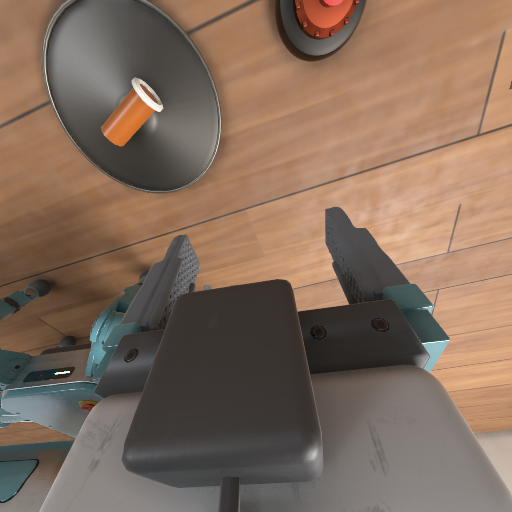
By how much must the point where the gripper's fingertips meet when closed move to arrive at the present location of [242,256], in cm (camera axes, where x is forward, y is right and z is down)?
(40.1, -3.5, 1.4)

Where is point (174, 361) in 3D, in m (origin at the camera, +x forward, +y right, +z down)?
(0.044, -0.016, 0.021)

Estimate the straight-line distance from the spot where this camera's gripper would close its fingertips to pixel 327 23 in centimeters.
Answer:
30.3

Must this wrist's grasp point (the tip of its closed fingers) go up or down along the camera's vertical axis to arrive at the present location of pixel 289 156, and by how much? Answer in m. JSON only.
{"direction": "up", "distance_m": 0.174}

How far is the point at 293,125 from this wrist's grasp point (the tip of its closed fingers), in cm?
31.7

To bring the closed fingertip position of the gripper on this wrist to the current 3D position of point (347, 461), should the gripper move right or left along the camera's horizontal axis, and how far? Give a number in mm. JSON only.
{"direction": "right", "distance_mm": 17}

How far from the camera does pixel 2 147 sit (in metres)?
0.398

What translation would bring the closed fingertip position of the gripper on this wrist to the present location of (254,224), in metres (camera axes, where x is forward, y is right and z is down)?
(0.345, -0.004, -0.059)

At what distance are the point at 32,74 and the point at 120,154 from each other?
0.149m

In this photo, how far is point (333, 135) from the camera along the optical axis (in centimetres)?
39.3

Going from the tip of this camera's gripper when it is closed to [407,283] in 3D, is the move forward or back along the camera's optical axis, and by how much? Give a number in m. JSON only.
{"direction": "back", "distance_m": 0.073}

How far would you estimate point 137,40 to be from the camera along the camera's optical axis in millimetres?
306

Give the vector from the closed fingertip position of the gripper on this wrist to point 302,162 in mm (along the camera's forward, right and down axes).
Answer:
(263, 88, -166)

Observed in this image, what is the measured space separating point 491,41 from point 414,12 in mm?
129

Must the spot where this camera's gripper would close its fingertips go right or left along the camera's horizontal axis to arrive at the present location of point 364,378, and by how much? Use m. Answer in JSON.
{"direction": "right", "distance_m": 0.025}

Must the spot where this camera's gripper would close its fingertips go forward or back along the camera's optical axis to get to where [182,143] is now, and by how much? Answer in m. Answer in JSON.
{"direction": "forward", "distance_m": 0.227}

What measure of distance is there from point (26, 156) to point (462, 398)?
1.930 meters

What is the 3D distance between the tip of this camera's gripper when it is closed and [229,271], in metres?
0.441

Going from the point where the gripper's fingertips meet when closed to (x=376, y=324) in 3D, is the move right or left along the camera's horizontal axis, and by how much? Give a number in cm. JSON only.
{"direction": "right", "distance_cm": 3.4}

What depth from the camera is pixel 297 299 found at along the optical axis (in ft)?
2.173
